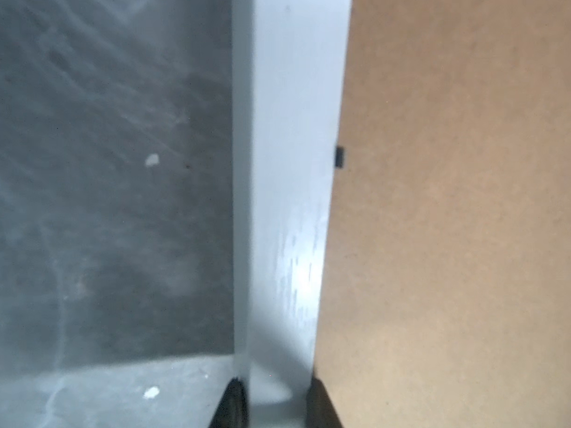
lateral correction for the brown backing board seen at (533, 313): Right.
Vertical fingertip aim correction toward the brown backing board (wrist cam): Up.
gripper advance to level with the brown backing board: 0.018 m.
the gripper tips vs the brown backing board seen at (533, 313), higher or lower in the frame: Lower.
